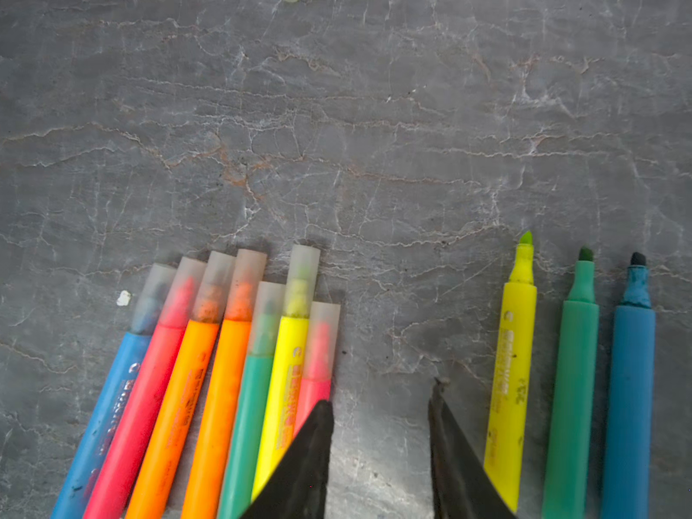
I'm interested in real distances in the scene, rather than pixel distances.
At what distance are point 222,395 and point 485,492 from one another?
133mm

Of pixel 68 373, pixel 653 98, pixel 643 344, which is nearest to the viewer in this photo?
pixel 643 344

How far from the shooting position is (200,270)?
171mm

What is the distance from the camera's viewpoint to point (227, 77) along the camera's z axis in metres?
0.199

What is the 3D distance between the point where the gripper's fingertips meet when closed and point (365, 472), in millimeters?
74

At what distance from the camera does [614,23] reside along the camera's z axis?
6.00 inches

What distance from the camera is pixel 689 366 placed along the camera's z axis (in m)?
0.124

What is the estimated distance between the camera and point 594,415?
0.131 metres

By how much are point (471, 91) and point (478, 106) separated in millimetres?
10

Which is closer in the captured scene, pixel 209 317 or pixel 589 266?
pixel 589 266

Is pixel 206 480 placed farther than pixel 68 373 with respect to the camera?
No

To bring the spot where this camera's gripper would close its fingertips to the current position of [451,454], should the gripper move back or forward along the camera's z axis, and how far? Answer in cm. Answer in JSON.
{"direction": "back", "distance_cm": 2.6}

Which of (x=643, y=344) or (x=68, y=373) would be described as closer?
(x=643, y=344)

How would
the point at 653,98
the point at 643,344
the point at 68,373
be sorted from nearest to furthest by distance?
the point at 643,344 → the point at 653,98 → the point at 68,373

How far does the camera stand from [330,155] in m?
0.177

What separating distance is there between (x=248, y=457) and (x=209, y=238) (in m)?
0.112

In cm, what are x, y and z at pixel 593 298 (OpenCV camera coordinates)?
(11.8, 1.7, 12.8)

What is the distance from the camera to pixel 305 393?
0.149 m

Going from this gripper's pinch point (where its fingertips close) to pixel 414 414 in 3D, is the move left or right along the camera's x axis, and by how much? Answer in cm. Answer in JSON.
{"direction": "right", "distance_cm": 2.6}

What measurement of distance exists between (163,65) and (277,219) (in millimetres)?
135

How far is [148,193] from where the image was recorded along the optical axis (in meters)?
0.198

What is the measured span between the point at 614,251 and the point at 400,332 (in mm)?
118

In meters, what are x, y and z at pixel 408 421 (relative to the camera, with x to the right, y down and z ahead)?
(0.032, 0.076, 0.148)

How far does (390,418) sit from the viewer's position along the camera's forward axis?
0.491 ft

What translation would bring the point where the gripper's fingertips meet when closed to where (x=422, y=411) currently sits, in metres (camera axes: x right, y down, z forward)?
(0.029, 0.025, 0.052)

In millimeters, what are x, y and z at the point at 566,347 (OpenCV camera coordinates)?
(104, 39, 129)

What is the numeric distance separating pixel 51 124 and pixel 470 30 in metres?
0.284
